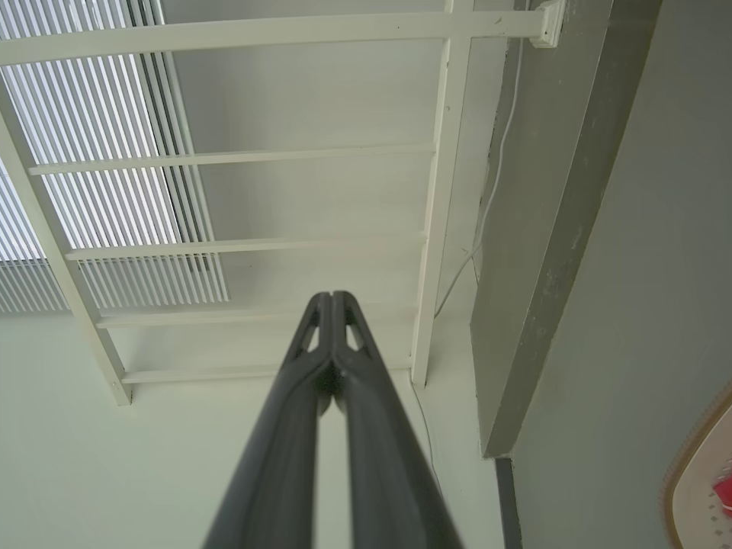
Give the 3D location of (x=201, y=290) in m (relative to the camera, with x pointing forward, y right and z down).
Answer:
(0.991, -0.455, 0.046)

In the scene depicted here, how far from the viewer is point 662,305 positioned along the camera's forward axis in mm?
575

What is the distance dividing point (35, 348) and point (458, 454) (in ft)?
4.296

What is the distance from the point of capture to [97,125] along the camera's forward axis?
723 millimetres

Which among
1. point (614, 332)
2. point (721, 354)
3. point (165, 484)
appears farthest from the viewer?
point (165, 484)

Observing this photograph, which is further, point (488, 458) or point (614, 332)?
point (488, 458)

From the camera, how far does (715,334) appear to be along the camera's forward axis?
0.499 metres

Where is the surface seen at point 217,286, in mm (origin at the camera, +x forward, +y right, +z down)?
(990, -408, 33)

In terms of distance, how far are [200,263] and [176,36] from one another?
20.82 inches

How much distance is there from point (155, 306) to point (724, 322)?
114.8 centimetres

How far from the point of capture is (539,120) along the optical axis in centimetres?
72.8

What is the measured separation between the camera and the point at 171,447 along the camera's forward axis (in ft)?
3.219

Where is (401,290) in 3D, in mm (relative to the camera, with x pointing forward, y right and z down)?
(1169, 106, 50)

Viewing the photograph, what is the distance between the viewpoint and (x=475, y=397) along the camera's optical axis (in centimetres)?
109.6

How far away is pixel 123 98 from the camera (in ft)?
2.325

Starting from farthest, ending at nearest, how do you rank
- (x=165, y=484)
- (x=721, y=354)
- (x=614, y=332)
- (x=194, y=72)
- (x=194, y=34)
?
(x=165, y=484) > (x=194, y=72) > (x=614, y=332) > (x=194, y=34) > (x=721, y=354)

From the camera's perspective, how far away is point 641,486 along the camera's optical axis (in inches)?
24.53

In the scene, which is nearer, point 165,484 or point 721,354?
point 721,354

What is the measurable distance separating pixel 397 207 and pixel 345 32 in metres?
0.507

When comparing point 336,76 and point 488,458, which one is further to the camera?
point 488,458

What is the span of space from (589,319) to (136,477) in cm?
115.6

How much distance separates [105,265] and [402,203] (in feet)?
2.653

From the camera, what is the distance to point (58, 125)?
708 millimetres
